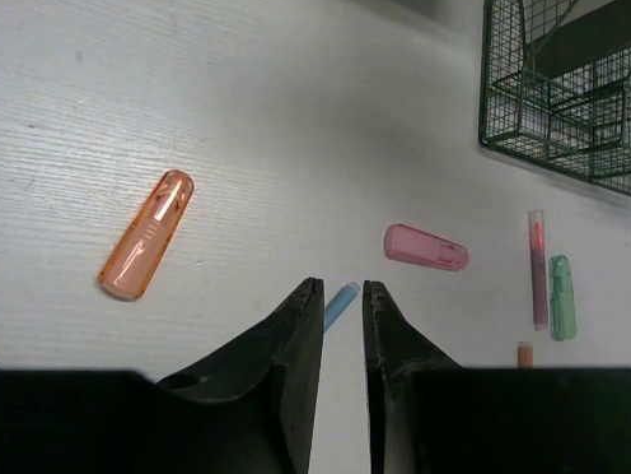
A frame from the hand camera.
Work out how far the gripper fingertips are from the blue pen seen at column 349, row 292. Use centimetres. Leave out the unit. 23.2
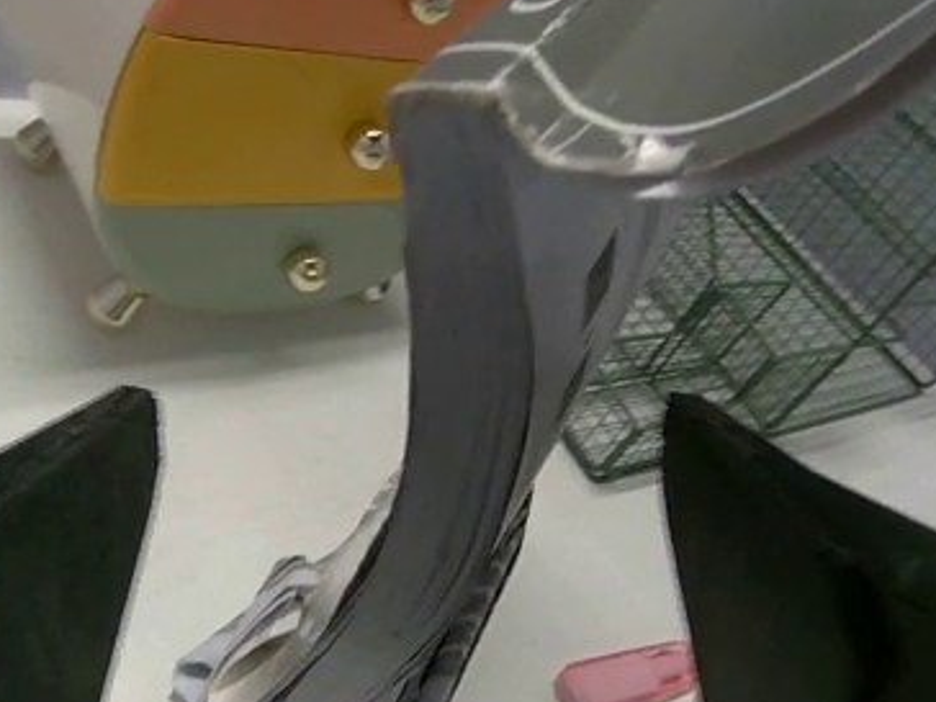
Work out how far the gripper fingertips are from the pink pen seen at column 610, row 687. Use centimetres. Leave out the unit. 35.3
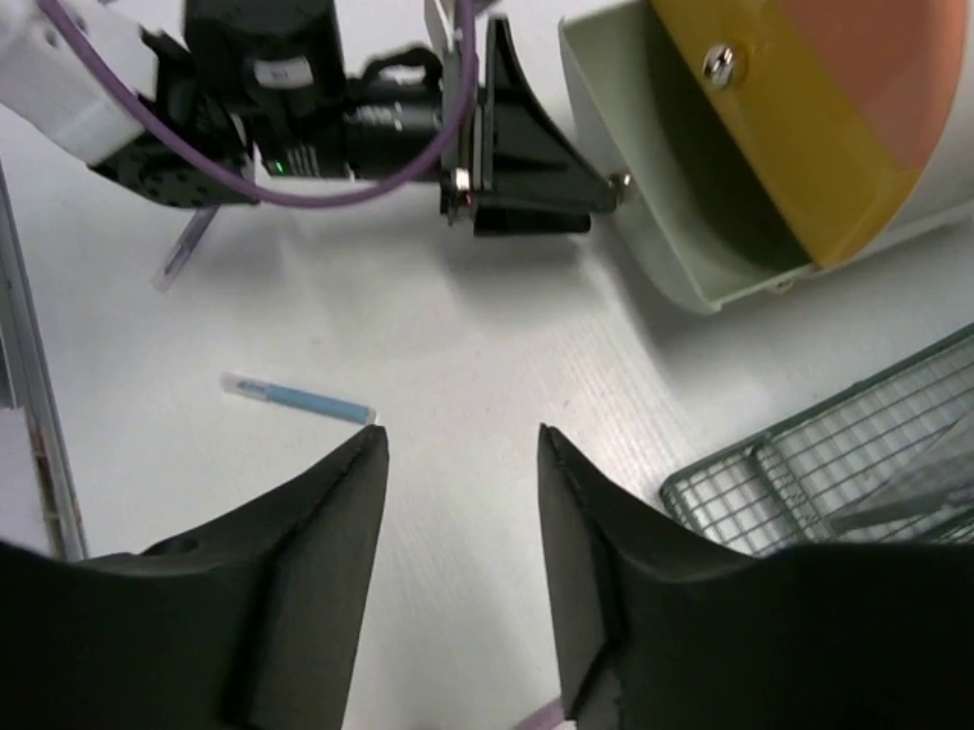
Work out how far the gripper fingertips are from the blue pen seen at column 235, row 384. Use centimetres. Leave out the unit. 34.1
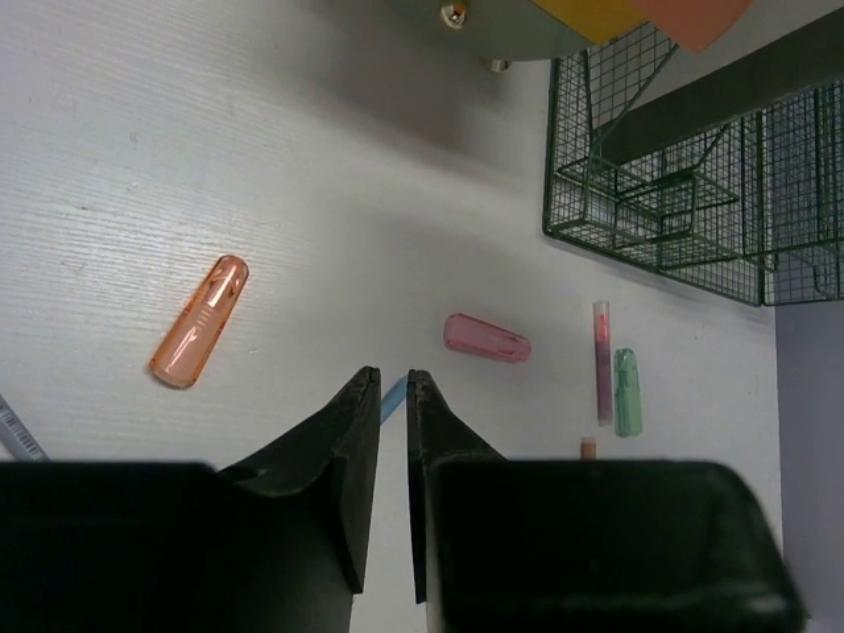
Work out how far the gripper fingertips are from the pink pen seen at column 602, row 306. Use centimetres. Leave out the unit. 40.2
